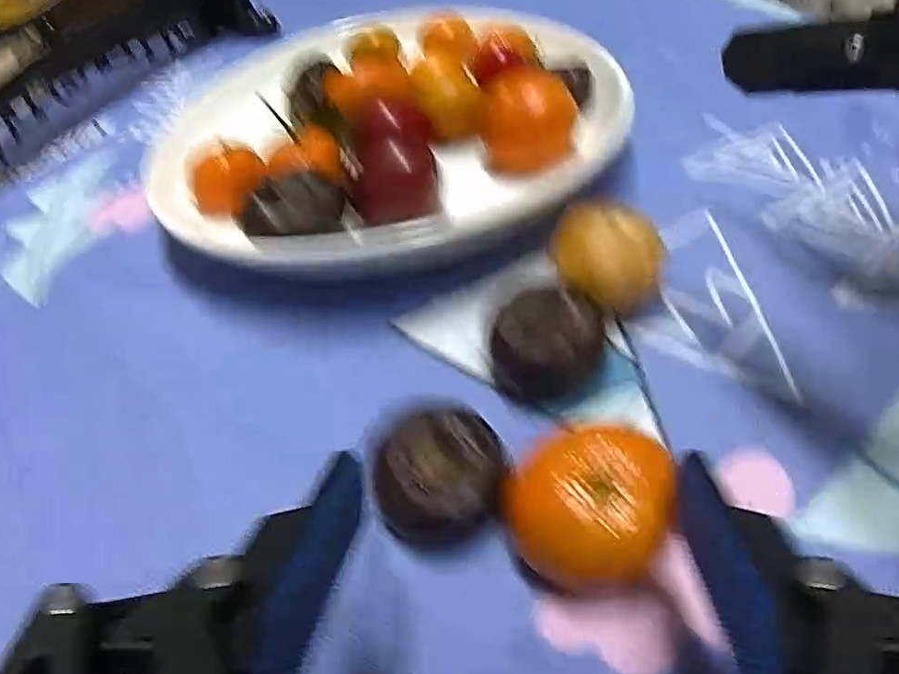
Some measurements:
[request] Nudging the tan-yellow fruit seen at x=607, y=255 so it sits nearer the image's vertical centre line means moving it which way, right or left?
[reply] left
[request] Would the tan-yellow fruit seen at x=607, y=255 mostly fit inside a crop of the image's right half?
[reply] yes
